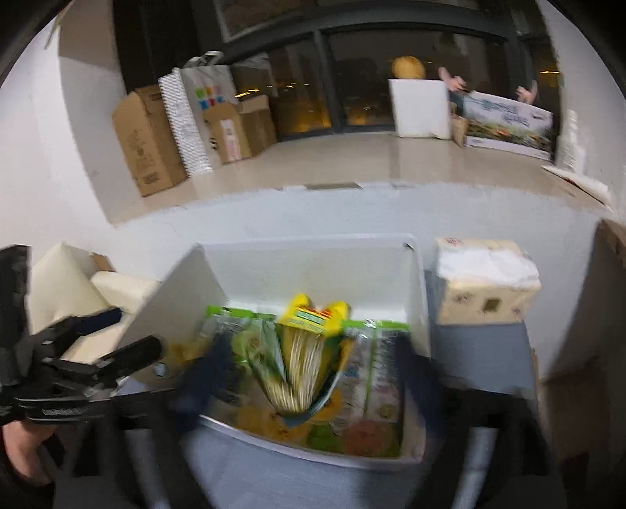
Q: Quick one: depth of the tissue pack?
A: 0.212 meters
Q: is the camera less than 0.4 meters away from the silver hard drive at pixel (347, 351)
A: No silver hard drive visible
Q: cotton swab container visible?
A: No
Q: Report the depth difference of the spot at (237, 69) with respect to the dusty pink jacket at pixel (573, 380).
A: No dusty pink jacket in view
